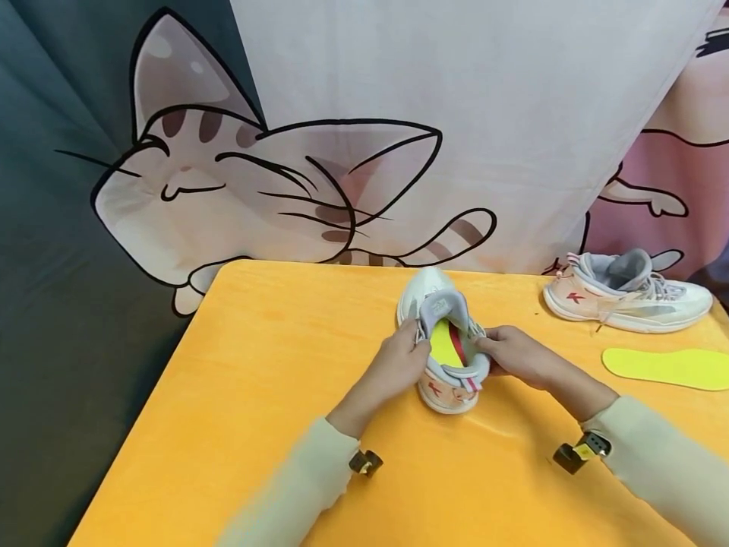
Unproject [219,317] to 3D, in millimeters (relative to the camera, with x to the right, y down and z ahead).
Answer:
(-275, 93, 693)

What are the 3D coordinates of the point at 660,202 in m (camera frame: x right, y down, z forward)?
(0.479, -0.127, 0.547)

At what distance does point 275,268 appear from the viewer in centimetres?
76.9

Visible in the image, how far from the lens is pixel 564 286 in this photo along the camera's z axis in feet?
1.979

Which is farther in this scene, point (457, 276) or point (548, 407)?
point (457, 276)

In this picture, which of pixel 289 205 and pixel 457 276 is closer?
pixel 289 205

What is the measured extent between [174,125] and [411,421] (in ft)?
1.996

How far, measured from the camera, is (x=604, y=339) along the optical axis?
59.9 centimetres

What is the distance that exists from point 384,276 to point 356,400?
36.4cm

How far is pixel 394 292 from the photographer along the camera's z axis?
27.89 inches

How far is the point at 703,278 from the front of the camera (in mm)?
624

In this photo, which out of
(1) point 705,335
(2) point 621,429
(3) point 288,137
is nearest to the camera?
(2) point 621,429

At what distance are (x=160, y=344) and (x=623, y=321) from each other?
801 millimetres

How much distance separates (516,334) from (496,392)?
16.7 centimetres

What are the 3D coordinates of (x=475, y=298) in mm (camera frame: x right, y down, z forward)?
(224, 57, 698)

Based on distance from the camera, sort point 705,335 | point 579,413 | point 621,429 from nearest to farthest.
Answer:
point 621,429 < point 579,413 < point 705,335

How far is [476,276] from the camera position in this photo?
28.42 inches

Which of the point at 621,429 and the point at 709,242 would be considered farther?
the point at 709,242

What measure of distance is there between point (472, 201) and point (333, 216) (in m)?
0.244

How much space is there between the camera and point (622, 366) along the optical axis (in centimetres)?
57.5

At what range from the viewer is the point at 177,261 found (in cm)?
68.7

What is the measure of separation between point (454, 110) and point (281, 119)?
0.234 meters

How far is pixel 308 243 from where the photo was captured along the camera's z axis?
2.379 ft
